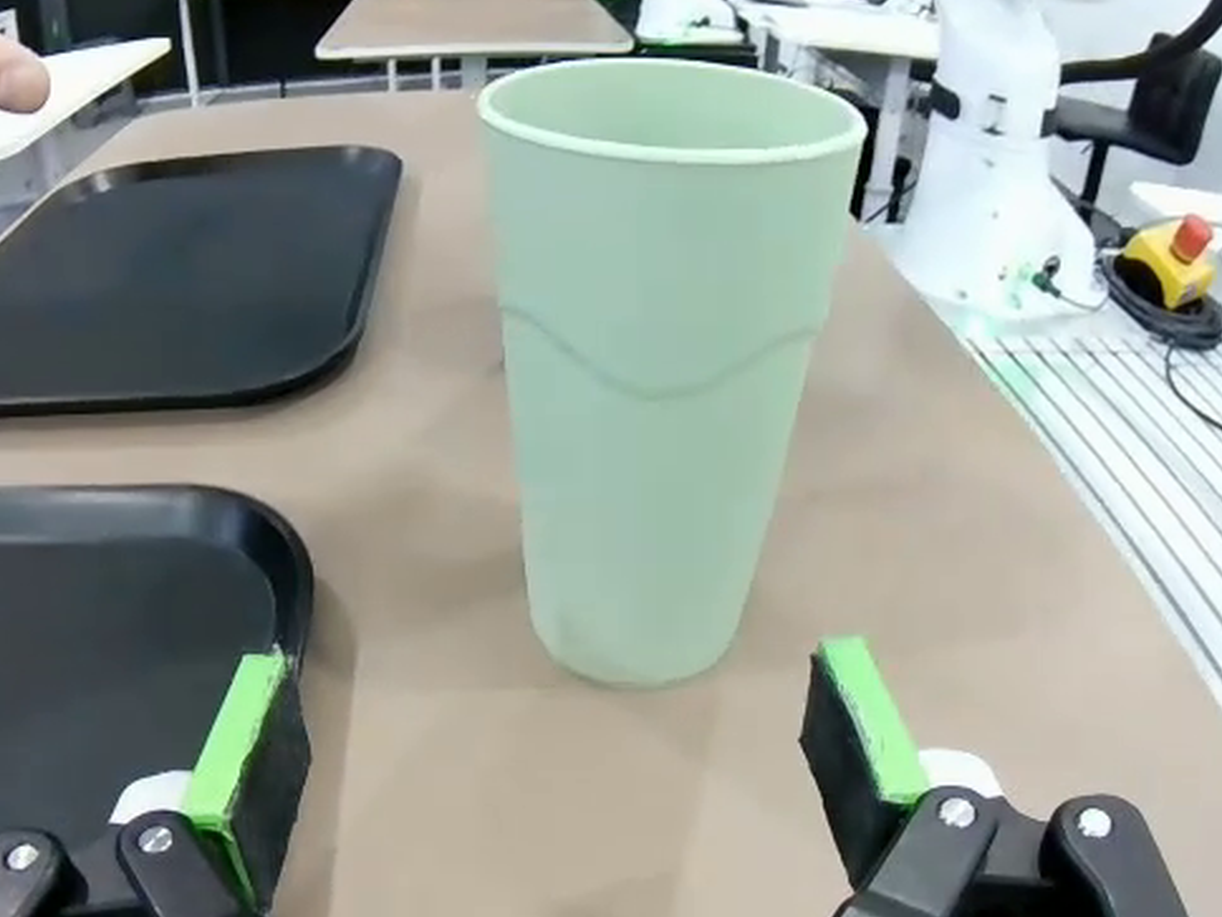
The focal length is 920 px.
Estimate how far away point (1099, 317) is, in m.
0.75
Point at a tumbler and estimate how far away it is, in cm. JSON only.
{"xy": [667, 365], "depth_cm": 19.2}
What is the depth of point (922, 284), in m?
0.76
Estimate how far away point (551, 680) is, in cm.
26.5
